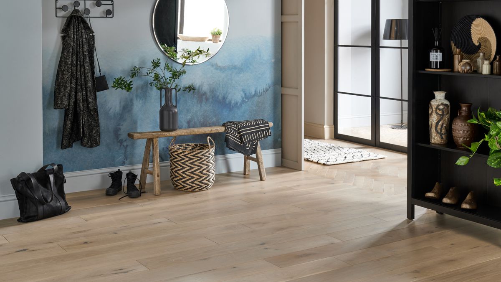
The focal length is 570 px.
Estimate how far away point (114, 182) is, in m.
4.734
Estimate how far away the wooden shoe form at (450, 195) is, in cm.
376.8
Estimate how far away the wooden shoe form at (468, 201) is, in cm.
362.7
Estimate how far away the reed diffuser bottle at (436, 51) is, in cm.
367.2
